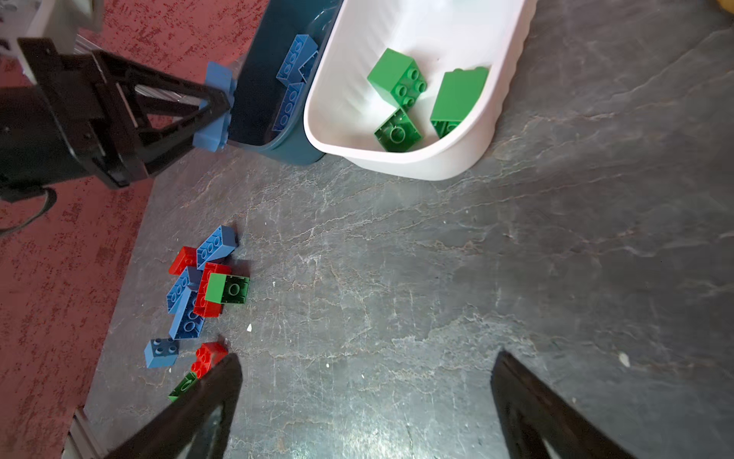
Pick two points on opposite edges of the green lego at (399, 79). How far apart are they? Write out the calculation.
Real span ~ 4.8 cm
Edge pixels: (376, 64), (420, 94)
Apparent span = sqrt((420 - 376)**2 + (94 - 64)**2) = 53 px
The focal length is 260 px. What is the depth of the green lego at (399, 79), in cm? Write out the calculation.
Distance from the camera = focal length * real span / apparent span = 260 * 4.8 / 53 = 23.5 cm
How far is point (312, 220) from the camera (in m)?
0.293
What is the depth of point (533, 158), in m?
0.182
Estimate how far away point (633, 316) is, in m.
0.137
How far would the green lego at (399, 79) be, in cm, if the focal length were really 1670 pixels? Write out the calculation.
Distance from the camera = focal length * real span / apparent span = 1670 * 4.8 / 53 = 151.2 cm
